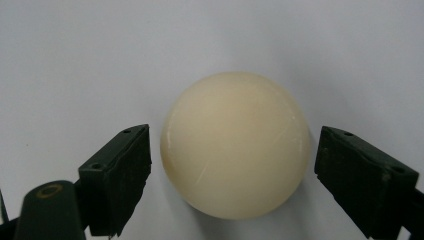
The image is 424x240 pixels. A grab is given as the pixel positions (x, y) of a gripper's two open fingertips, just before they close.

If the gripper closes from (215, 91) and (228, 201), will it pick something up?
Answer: No

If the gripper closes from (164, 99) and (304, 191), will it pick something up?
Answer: Yes

